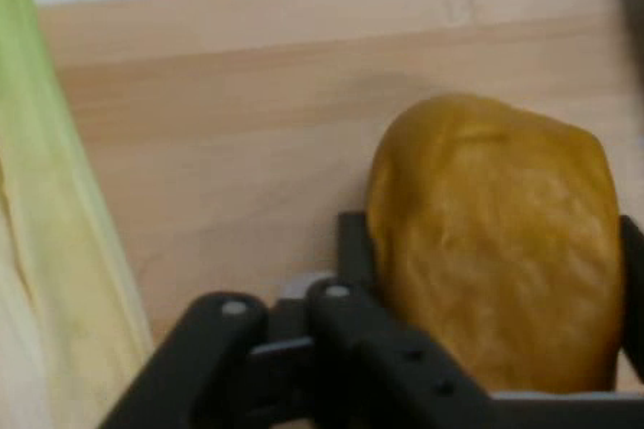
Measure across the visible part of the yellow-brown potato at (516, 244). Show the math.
Real size ≈ 4.3 cm
Opposite edges: (374, 244), (620, 244)
Apparent size = 620 - 374 = 246 px
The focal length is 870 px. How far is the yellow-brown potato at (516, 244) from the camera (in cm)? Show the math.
Depth = focal length · real size / apparent size = 870 · 4.3 / 246 = 15.2 cm
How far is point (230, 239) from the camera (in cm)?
20.7
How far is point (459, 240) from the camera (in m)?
0.150
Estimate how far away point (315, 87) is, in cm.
21.8
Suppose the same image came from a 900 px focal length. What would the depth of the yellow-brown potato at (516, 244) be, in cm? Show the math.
Depth = focal length · real size / apparent size = 900 · 4.3 / 246 = 15.7 cm
